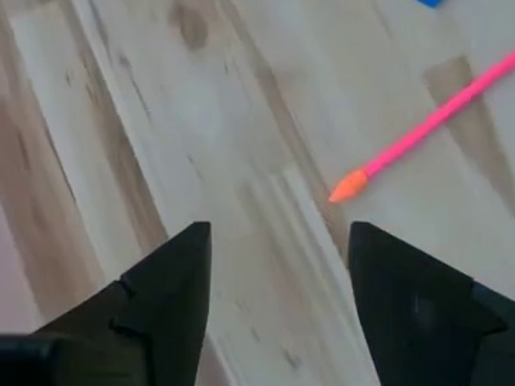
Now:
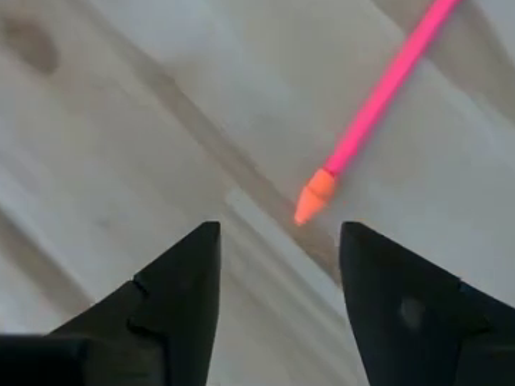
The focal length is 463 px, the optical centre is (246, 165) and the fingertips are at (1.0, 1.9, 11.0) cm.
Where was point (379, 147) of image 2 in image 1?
[400, 171]
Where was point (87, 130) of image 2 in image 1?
[205, 92]
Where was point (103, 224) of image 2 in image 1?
[190, 159]
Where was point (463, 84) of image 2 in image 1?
[464, 150]
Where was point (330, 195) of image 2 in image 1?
[359, 190]
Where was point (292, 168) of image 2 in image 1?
[336, 166]
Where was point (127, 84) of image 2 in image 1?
[244, 73]
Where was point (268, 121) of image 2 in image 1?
[331, 129]
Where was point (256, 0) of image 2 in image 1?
[348, 51]
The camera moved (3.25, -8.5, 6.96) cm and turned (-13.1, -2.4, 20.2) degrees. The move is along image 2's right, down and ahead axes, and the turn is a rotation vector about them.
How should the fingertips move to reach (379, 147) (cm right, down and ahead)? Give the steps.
Same point in image 1: (400, 171)
Lens distortion: small
With the camera's turn undone = (400, 171) rotated by (13.1, 2.4, -20.2) degrees = (401, 4)
Parallax in y = 4 − 147 = -143 px
Pixels from centre = 4 − 165 = -161 px
Depth = (focal length × move down − pixels from centre × move ahead) ÷ parallax = (463 × (-8.5) − (-161) × 6.96) ÷ (-143) = (-3935.5 − (-1120.56)) ÷ (-143) = -2814.94 ÷ (-143) = 19.7 cm
Right of the camera = (x − centre x) × depth ÷ focal length = (379 − 246) × 19.7 ÷ 463 = 5.7 cm
Down from the camera = (y − centre y) × depth ÷ focal length = (147 − 165) × 19.7 ÷ 463 = -0.8 cm
Offset = (right, down, depth) − fingertips = (5.7, -0.8, 19.7) − (1.0, 1.9, 11.0) = (4.7, -2.7, 8.7) cm
Between the fingers? no
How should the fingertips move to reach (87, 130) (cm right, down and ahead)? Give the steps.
Same point in image 1: (205, 92)
Lens distortion: small
With the camera's turn undone = (205, 92) rotated by (13.1, 2.4, -20.2) degrees = (179, -3)
Parallax in y = -3 − 130 = -133 px
Pixels from centre = -3 − 165 = -168 px
Depth = (focal length × move down − pixels from centre × move ahead) ÷ parallax = (463 × (-8.5) − (-168) × 6.96) ÷ (-133) = (-3935.5 − (-1169.28)) ÷ (-133) = -2766.22 ÷ (-133) = 20.8 cm
Right of the camera = (x − centre x) × depth ÷ focal length = (87 − 246) × 20.8 ÷ 463 = -7.1 cm
Down from the camera = (y − centre y) × depth ÷ focal length = (130 − 165) × 20.8 ÷ 463 = -1.6 cm
Offset = (right, down, depth) − fingertips = (-7.1, -1.6, 20.8) − (1.0, 1.9, 11.0) = (-8.1, -3.5, 9.8) cm
Between the fingers? no
